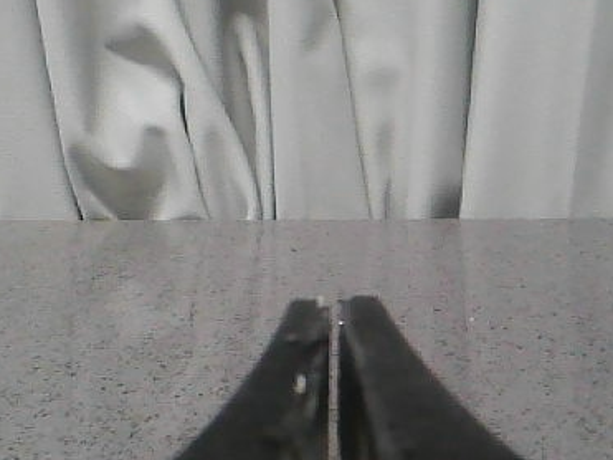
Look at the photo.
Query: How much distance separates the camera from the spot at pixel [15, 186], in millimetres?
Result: Around 670 millimetres.
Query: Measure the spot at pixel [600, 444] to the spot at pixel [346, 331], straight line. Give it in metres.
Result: Around 0.274 metres.
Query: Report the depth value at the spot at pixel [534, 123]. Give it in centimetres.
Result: Around 62.9 centimetres.
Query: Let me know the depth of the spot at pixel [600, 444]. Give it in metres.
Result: Around 0.343 metres.
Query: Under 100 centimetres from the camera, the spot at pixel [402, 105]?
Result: Yes.
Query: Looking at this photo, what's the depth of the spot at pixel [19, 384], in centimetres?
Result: Around 40.3 centimetres.
